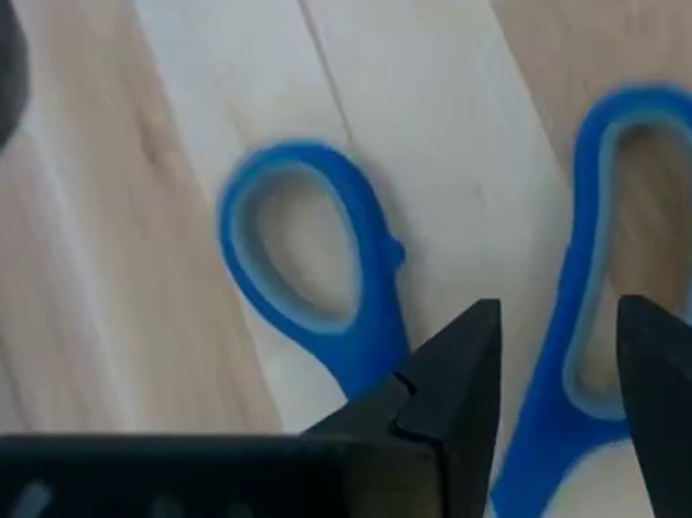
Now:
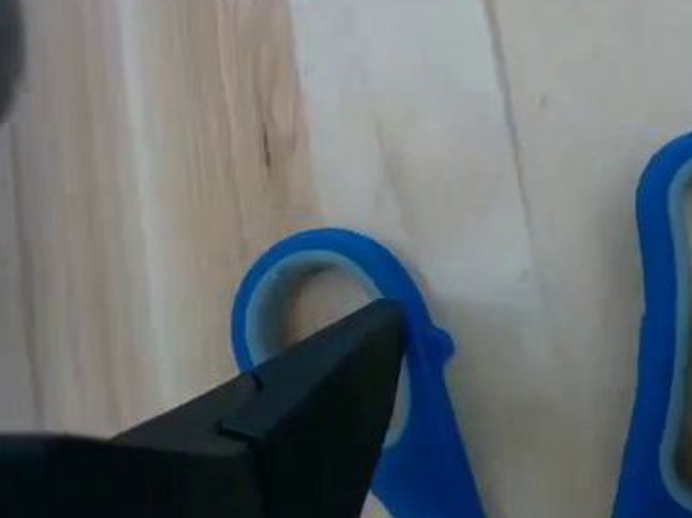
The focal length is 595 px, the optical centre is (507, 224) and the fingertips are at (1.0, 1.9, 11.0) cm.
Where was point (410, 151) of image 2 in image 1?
[252, 111]
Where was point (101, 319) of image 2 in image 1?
[52, 321]
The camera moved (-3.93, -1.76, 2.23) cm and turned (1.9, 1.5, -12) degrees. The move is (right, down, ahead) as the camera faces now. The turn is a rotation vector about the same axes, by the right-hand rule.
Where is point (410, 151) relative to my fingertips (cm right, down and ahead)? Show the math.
Match in image 1: (252, 111)
Lens distortion: small
With the camera's turn undone = (252, 111) rotated by (-1.9, -1.5, 12) degrees = (263, 78)
Parallax in x = 263 − 410 = -147 px
Pixels from centre = 263 − 507 = -244 px
Depth = (focal length × move right − pixels from centre × move ahead) ÷ parallax = (595 × (-3.93) − (-244) × 2.23) ÷ (-147) = (-2338.35 − (-544.12)) ÷ (-147) = -1794.23 ÷ (-147) = 12.2 cm
Right of the camera = (x − centre x) × depth ÷ focal length = (410 − 507) × 12.2 ÷ 595 = -2.0 cm
Down from the camera = (y − centre y) × depth ÷ focal length = (151 − 224) × 12.2 ÷ 595 = -1.5 cm
Offset = (right, down, depth) − fingertips = (-2.0, -1.5, 12.2) − (1.0, 1.9, 11.0) = (-3.0, -3.4, 1.2) cm
Between the fingers? no
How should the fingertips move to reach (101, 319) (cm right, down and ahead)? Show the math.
Match in image 1: (52, 321)
Lens distortion: small
With the camera's turn undone = (52, 321) rotated by (-1.9, -1.5, 12) degrees = (13, 242)
Parallax in x = 13 − 101 = -88 px
Pixels from centre = 13 − 507 = -494 px
Depth = (focal length × move right − pixels from centre × move ahead) ÷ parallax = (595 × (-3.93) − (-494) × 2.23) ÷ (-88) = (-2338.35 − (-1101.62)) ÷ (-88) = -1236.73 ÷ (-88) = 14.1 cm
Right of the camera = (x − centre x) × depth ÷ focal length = (101 − 507) × 14.1 ÷ 595 = -9.6 cm
Down from the camera = (y − centre y) × depth ÷ focal length = (319 − 224) × 14.1 ÷ 595 = 2.3 cm
Offset = (right, down, depth) − fingertips = (-9.6, 2.3, 14.1) − (1.0, 1.9, 11.0) = (-10.6, 0.4, 3.1) cm
Between the fingers? no
